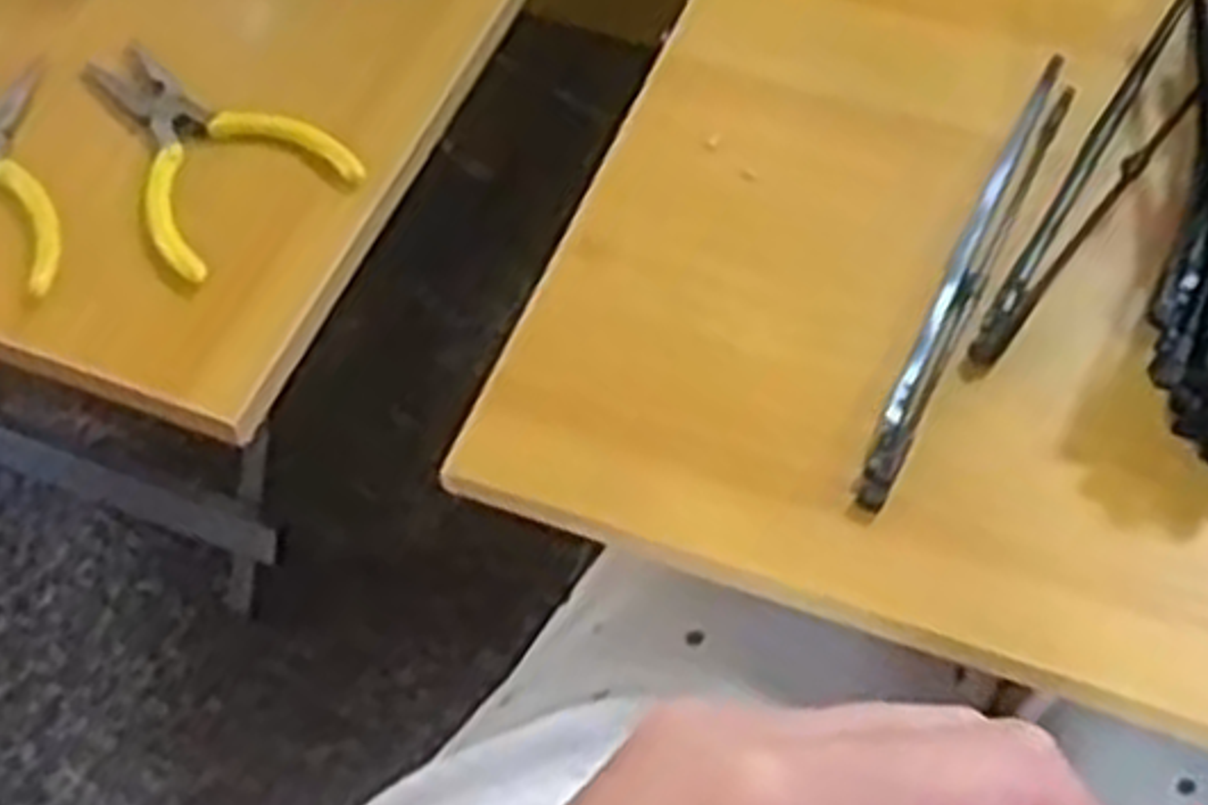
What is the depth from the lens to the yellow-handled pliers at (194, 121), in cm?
59.4
